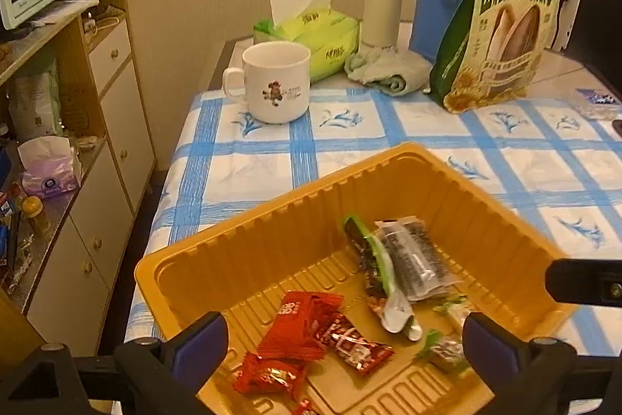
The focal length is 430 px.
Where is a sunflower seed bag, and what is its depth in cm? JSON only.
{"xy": [493, 43], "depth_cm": 52.2}
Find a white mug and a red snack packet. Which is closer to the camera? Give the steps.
White mug: at (274, 72), depth: about 47.2 cm
Red snack packet: at (364, 355), depth: about 29.1 cm
Compare the depths: 29.1 < 47.2
Closer: red snack packet
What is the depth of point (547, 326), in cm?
26.2
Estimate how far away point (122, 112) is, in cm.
113.1
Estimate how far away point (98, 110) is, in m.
0.964
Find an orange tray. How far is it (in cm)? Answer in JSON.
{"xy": [239, 266], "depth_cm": 32.5}
